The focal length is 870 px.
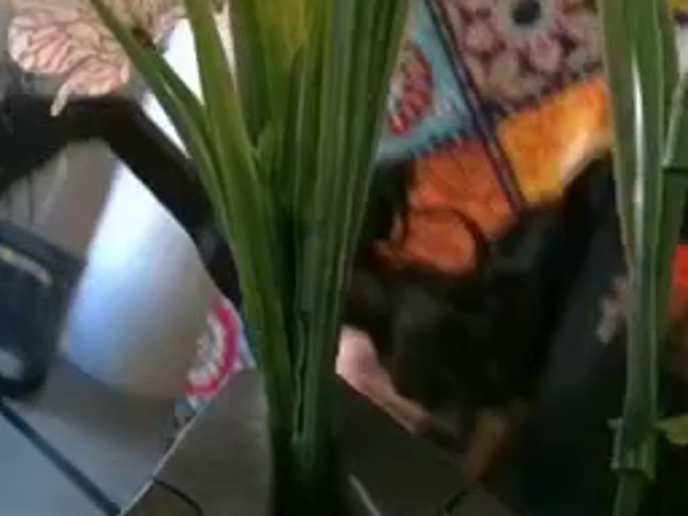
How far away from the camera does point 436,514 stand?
2.79 inches

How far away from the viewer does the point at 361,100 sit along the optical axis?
9.6 cm

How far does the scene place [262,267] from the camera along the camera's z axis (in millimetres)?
99

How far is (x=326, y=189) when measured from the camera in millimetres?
96

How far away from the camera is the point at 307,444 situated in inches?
3.42

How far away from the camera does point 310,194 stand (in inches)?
3.84

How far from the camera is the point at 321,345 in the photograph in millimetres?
98
